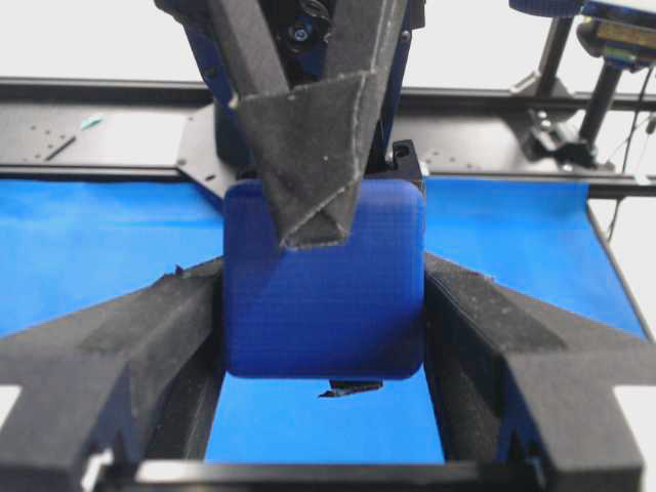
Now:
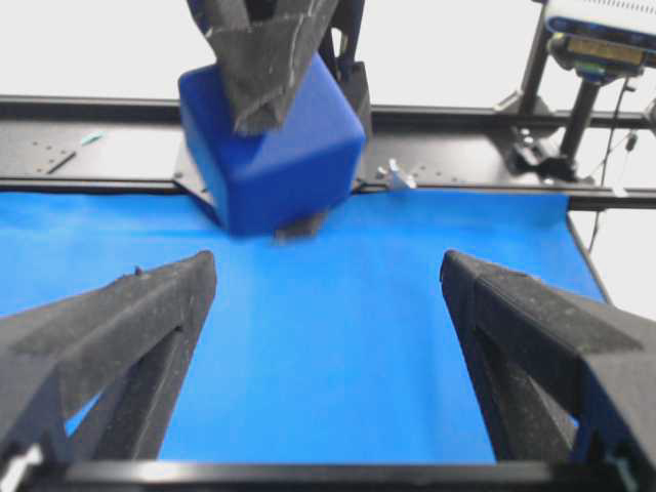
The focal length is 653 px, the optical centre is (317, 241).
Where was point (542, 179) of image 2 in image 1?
[560, 165]
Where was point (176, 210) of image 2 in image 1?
[180, 199]
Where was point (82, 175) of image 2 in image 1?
[82, 162]
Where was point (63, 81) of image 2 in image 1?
[62, 61]
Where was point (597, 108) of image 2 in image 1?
[620, 90]
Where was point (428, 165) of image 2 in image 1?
[442, 150]
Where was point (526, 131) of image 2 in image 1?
[543, 114]
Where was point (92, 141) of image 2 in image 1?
[93, 125]
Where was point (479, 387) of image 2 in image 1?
on the gripper
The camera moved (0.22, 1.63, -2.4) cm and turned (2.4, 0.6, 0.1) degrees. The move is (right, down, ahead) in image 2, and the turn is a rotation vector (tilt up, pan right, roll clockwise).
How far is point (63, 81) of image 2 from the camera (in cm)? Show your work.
Match in image 1: (62, 61)
Lens distortion: small
Corrected for the turn = (62, 61) rotated by (-2.4, -0.6, -0.1) degrees = (57, 90)
Parallax in y = 90 - 81 = 9 px, too small to triangulate
Estimated depth ≈ 85.7 cm
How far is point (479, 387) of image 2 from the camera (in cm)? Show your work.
Match in image 1: it moves with the camera, so can't triangulate
Estimated depth ≈ 13.7 cm
